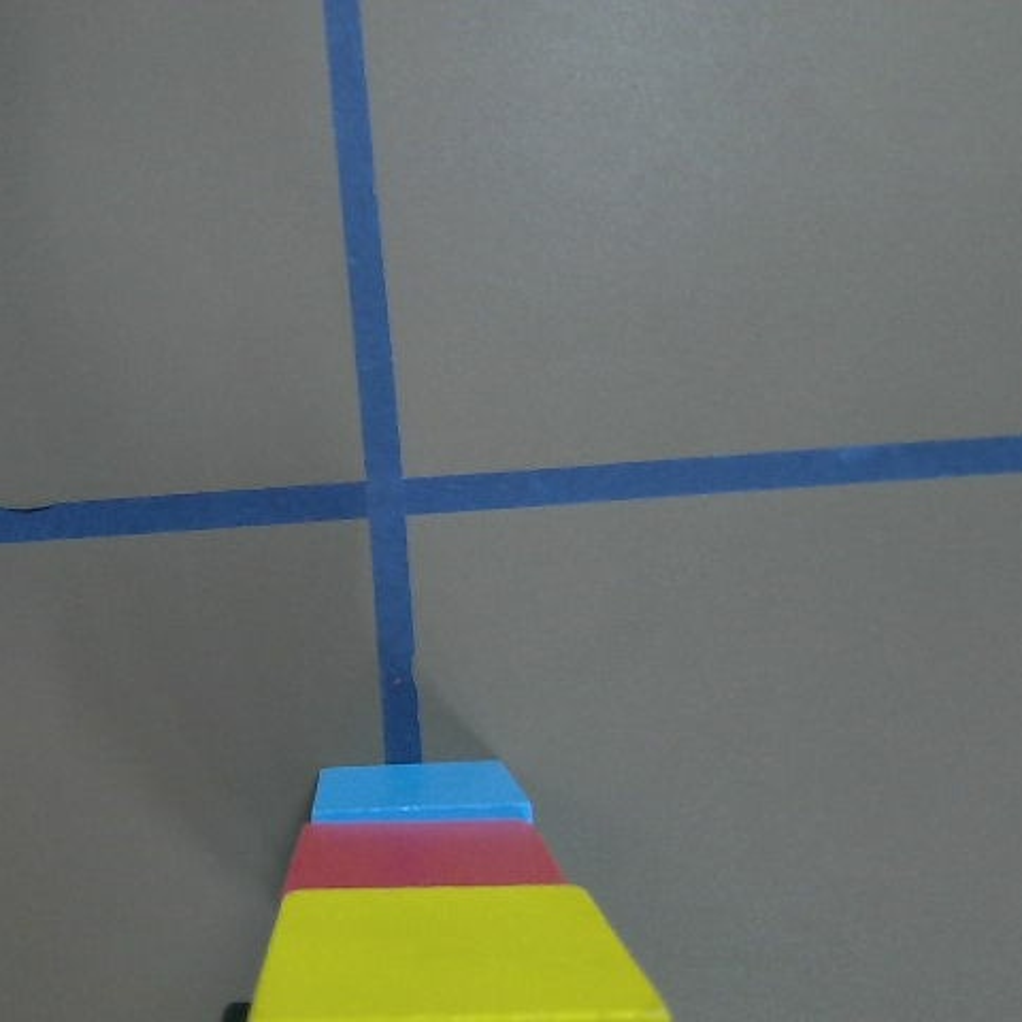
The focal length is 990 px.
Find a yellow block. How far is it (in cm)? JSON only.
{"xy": [356, 952], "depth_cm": 15.0}
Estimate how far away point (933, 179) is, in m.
0.268
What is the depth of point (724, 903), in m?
0.261
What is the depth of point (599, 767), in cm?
26.2
